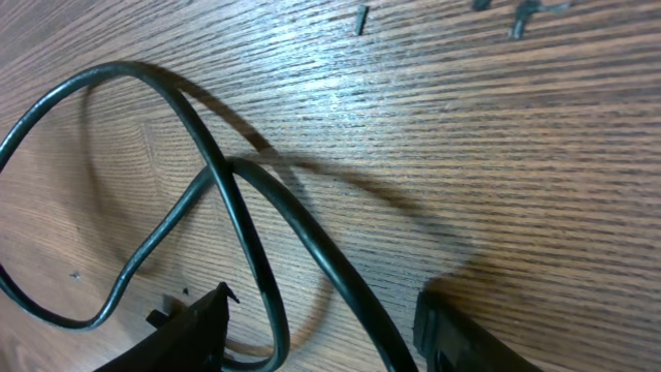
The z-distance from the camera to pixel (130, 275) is 17cm.
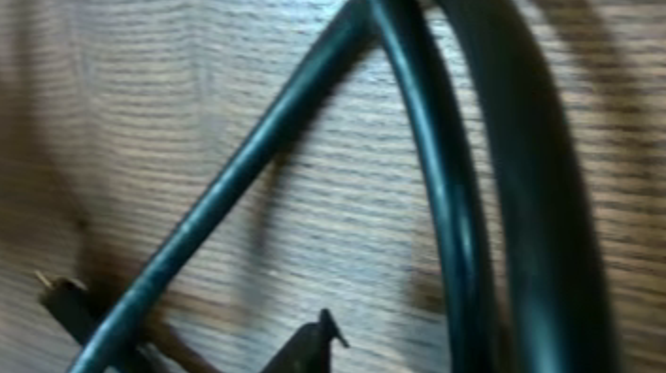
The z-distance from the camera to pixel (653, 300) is 8cm.
